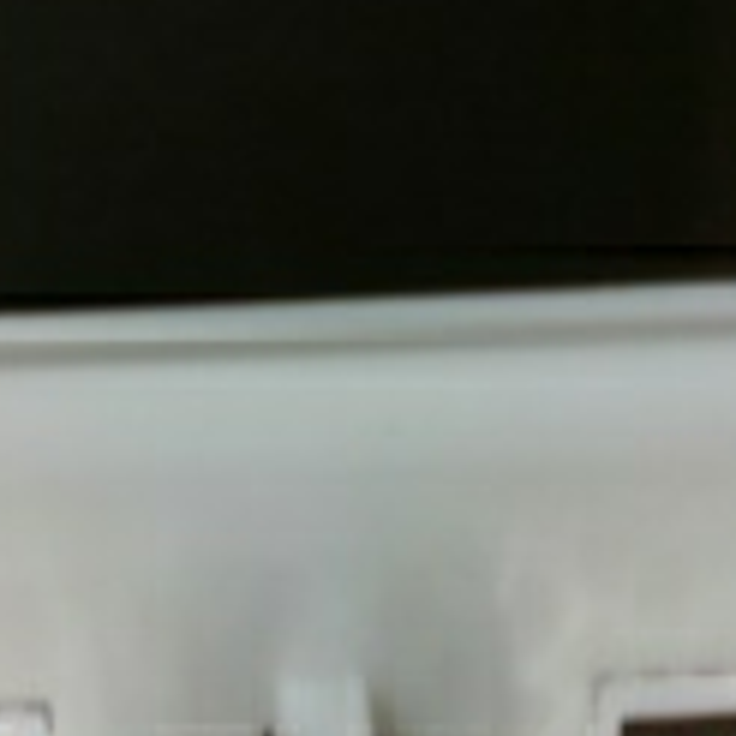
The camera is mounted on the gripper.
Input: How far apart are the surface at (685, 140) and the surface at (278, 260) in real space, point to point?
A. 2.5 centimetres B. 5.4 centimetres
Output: B.
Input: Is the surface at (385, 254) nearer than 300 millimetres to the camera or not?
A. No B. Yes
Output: B.
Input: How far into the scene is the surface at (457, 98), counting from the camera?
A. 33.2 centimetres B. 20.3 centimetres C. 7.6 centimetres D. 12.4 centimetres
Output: D.
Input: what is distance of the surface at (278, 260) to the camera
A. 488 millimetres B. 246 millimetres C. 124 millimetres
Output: C.
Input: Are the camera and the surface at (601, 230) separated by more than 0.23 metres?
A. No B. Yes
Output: A.
